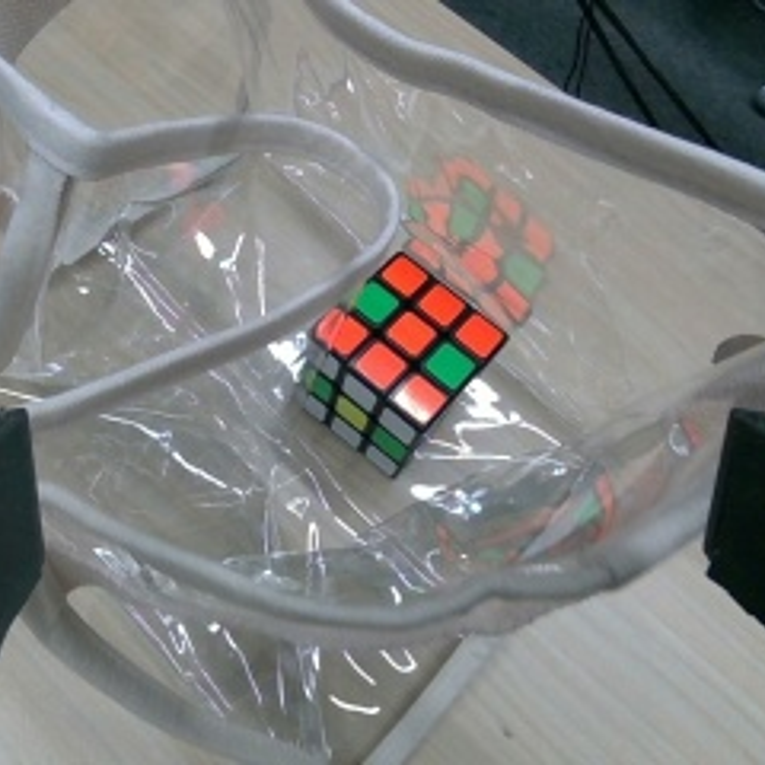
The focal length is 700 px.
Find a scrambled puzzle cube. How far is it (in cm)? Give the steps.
Pixel: (403, 342)
Endpoints: (334, 428), (449, 287)
Apparent size = √((449 - 334)² + (428 - 287)²) = 182 px
True size ≈ 7.4 cm
Depth = focal length · true size / apparent size = 700 · 7.4 / 182 = 28.5 cm
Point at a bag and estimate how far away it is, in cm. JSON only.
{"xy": [323, 282], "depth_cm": 32.9}
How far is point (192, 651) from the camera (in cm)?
25.7
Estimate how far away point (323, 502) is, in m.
0.287
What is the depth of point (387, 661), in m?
0.263
